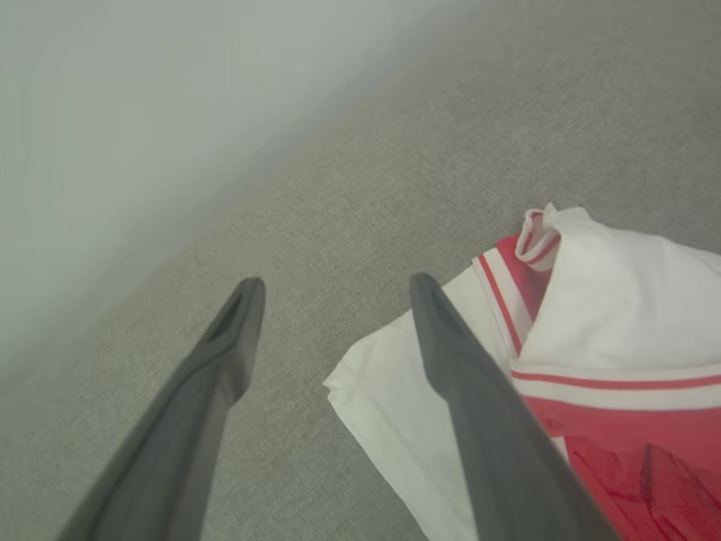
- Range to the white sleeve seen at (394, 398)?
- 22.2 centimeters
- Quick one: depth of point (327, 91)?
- 47.6 centimeters
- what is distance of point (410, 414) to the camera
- 21.7 centimeters
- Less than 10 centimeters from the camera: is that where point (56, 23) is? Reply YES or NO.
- NO
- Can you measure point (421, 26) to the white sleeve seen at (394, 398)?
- 51.2 centimeters
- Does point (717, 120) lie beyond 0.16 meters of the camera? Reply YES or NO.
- YES
